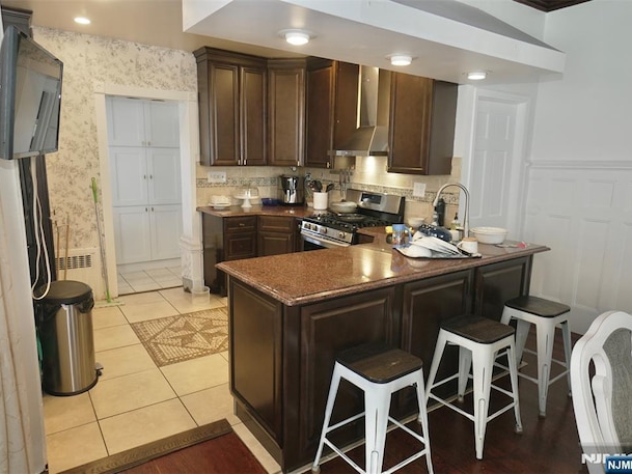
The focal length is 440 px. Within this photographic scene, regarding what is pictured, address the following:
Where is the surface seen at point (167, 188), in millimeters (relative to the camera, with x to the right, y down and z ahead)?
(-1956, -643, 5785)

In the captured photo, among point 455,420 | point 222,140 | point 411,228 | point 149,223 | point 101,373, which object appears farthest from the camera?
point 149,223

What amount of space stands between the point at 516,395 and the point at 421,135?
2010mm

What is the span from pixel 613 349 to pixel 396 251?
1.54 m

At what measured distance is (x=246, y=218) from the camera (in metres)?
4.52

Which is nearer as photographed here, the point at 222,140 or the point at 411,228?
the point at 411,228

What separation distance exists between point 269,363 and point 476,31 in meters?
2.14

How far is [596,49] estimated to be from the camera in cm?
351

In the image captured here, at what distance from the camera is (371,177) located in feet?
14.7

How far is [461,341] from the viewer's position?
2342 mm

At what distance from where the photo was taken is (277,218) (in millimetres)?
4548

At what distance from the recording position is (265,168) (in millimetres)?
5257

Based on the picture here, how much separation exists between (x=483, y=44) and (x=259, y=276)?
6.05ft

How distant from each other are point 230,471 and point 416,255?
1521mm

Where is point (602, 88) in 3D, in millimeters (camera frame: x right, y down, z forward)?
(2266, -1174, 3501)

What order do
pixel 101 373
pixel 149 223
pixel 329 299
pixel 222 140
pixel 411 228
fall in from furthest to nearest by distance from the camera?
pixel 149 223 > pixel 222 140 > pixel 411 228 > pixel 101 373 > pixel 329 299

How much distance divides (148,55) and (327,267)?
3289mm

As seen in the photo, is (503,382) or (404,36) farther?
(503,382)

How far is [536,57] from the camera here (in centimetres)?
298

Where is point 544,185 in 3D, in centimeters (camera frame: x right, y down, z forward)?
(204, -46, 395)

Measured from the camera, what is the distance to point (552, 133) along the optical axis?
3.86 m

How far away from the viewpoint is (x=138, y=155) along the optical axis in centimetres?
551

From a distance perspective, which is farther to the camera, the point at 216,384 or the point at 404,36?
the point at 216,384
